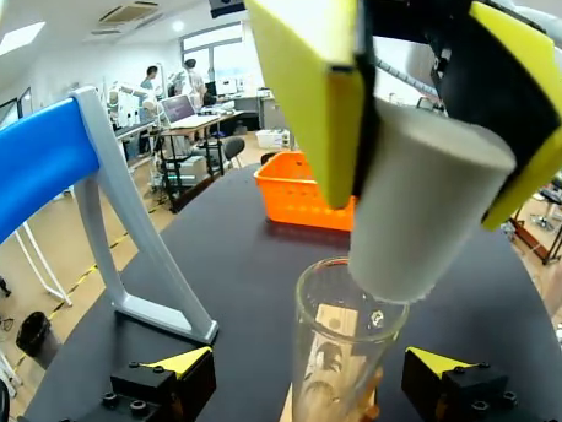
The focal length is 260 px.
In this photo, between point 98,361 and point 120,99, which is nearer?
point 98,361

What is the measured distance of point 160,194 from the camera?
2595 mm

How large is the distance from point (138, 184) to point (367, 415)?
137.31 inches

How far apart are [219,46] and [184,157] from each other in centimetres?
398.2

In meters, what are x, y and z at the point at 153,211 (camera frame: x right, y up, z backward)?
(-1.199, 0.035, -2.263)

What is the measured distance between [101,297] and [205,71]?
6.141m

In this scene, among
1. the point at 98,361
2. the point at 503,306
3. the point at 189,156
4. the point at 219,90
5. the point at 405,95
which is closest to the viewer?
the point at 98,361

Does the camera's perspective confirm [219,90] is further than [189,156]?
Yes

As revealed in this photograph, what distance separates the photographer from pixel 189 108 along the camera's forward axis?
2.048 m

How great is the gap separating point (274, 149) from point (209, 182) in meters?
1.323

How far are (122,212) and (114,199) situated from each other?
13 mm

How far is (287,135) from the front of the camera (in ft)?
11.739

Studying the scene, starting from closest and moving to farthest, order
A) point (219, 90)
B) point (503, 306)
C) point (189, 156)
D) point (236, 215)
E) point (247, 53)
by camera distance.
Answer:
point (503, 306) < point (236, 215) < point (189, 156) < point (247, 53) < point (219, 90)

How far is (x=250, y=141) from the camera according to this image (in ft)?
13.834

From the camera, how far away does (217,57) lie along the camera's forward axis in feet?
16.470

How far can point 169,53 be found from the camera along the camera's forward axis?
16.373 feet

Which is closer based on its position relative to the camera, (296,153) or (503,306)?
(503,306)

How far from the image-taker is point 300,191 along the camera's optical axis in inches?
16.15

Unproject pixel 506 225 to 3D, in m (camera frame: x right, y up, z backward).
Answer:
(1.924, -0.023, -1.634)

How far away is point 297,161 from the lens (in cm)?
53.6

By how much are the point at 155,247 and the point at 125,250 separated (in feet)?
6.296

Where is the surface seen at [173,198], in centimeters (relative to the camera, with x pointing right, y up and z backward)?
(-98.0, 14.6, -224.9)

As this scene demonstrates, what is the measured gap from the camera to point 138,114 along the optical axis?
2.951 m
